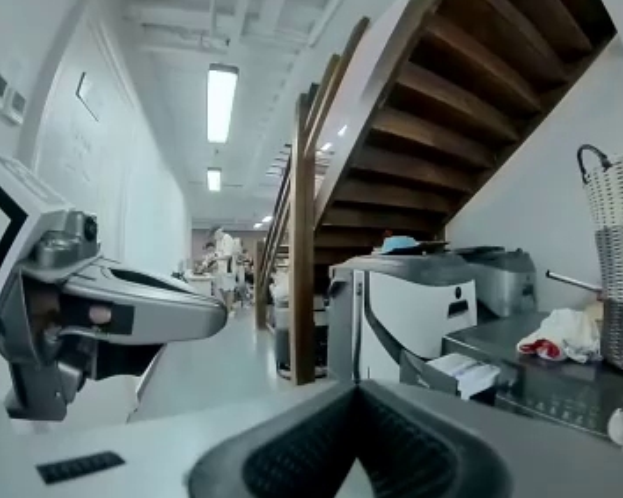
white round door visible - false
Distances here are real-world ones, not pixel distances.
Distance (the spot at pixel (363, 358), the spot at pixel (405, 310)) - 310 millimeters
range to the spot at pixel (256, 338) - 3381 millimeters
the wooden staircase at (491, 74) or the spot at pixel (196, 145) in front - the wooden staircase at (491, 74)
